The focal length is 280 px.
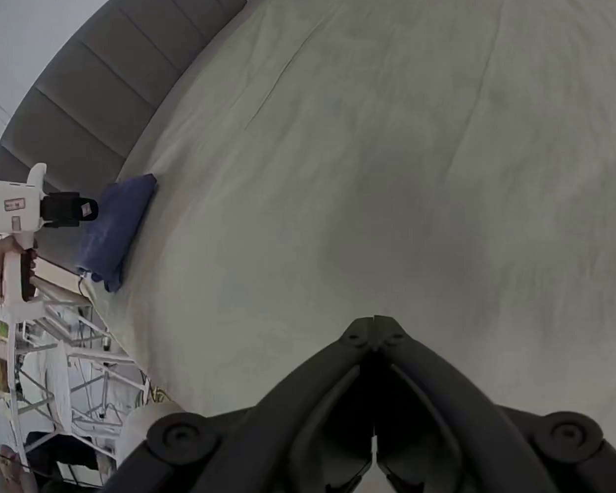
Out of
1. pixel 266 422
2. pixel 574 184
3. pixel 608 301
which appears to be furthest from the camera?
pixel 574 184

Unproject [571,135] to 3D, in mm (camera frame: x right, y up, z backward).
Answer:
(181, 73, -124)

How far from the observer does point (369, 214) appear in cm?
19.7

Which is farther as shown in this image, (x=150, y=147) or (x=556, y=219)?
(x=150, y=147)

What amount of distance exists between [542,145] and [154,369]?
1.398ft

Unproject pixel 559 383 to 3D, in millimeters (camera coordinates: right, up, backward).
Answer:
(126, -82, -98)

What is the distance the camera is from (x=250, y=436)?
5.2 centimetres

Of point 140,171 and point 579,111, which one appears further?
point 140,171

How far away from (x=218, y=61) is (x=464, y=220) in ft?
2.046

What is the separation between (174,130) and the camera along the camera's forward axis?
1.582 ft

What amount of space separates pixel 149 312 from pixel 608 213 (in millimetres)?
447

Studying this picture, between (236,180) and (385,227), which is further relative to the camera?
(236,180)

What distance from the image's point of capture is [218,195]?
1.008 ft

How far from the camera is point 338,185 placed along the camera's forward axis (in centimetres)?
22.1

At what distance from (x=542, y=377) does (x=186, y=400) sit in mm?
289

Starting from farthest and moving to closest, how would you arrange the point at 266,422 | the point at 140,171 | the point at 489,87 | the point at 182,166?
the point at 140,171 → the point at 182,166 → the point at 489,87 → the point at 266,422

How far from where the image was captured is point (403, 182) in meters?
0.189

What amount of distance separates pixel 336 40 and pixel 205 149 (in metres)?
0.235

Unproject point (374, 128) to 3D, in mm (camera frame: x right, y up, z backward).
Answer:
(55, 101, -220)

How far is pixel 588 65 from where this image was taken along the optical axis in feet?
0.386

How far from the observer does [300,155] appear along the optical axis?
257 millimetres

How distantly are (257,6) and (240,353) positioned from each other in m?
0.905

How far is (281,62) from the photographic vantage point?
35.8cm
